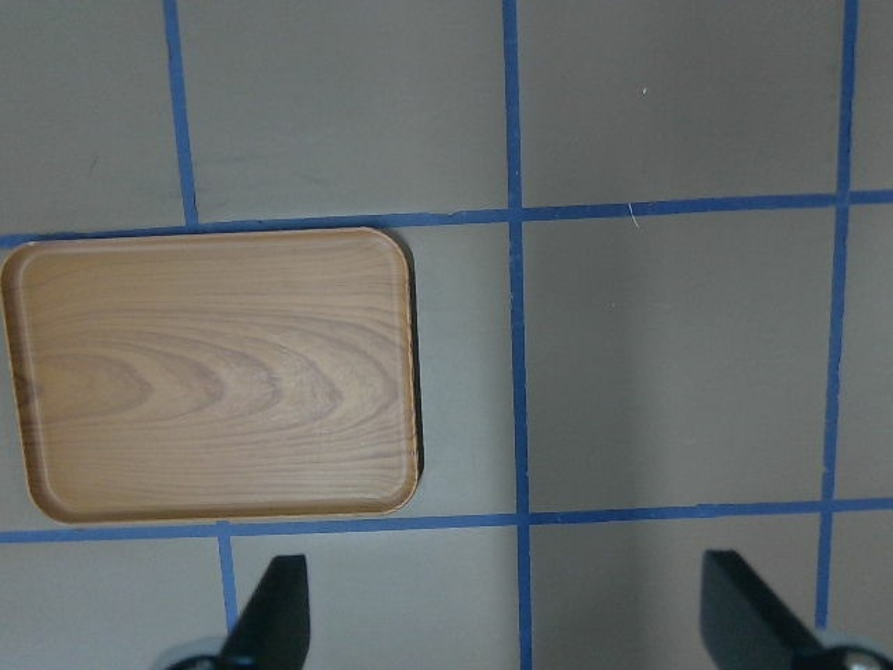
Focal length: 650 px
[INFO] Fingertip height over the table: 13.4 inches
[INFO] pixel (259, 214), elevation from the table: 0.0 inches
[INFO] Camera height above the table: 19.3 inches
